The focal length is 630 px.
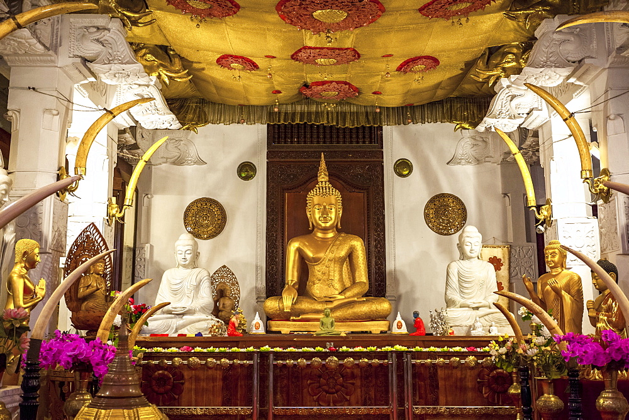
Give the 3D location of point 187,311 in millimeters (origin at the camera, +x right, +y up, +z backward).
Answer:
(-1413, -1127, -7043)

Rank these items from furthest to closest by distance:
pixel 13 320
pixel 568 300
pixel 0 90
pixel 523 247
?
pixel 523 247 > pixel 0 90 > pixel 568 300 > pixel 13 320

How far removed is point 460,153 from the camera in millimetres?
8617

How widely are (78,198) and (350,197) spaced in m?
3.75

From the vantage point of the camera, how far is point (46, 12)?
3.91 m

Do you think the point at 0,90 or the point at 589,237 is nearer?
the point at 589,237

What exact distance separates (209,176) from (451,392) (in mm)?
4788

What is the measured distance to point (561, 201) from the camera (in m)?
6.09

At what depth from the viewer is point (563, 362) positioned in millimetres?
3861

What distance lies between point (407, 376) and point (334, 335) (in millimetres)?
813

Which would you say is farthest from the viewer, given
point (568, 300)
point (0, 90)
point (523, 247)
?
point (523, 247)

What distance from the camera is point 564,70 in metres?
5.37

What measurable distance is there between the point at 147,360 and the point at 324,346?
144 centimetres

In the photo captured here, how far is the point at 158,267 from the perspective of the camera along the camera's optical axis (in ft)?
27.7

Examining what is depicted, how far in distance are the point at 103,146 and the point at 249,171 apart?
2.49 metres

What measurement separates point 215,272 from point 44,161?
148 inches

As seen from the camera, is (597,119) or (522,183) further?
(522,183)

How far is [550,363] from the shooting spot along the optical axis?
3.87m

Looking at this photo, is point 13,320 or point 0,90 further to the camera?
point 0,90

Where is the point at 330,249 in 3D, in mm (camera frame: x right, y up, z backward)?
(202, -495, -7992)

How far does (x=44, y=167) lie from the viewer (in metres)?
4.89

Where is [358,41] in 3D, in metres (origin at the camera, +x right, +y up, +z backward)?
(0.41, 1.57, -5.93)

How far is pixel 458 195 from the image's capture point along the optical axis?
862 centimetres
